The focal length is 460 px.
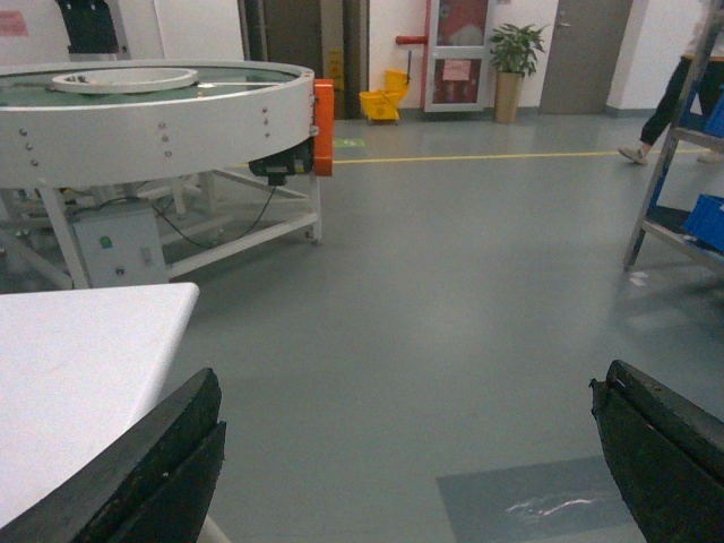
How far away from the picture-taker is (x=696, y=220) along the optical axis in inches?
76.53

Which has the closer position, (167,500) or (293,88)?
(167,500)

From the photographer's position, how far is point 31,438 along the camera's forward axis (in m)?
0.400

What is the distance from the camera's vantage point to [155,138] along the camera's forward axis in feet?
4.759

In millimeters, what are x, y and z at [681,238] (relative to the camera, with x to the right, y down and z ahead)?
(1333, -190, 1949)

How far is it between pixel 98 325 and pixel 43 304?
0.104 m

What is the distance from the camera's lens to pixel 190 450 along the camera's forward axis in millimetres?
84

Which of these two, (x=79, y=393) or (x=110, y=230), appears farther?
(x=110, y=230)

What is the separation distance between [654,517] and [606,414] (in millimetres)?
20

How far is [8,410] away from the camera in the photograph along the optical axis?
0.429m

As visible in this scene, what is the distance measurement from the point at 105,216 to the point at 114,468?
1.735 metres

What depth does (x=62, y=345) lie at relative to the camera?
510 millimetres

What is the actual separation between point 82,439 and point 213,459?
39.0 cm

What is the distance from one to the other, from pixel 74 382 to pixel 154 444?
18.73 inches

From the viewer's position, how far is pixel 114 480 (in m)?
0.066

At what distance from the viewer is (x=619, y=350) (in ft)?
5.572

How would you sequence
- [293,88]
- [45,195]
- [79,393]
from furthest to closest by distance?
[293,88], [45,195], [79,393]

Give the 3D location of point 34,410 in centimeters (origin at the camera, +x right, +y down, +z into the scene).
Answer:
(-31.9, 12.1, 42.8)

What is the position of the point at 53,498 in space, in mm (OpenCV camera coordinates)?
(-46, 31, 65)

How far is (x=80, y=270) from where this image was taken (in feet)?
5.120

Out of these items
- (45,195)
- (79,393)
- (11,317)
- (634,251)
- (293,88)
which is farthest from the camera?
(634,251)

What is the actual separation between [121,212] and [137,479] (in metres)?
1.744

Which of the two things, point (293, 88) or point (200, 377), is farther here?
point (293, 88)
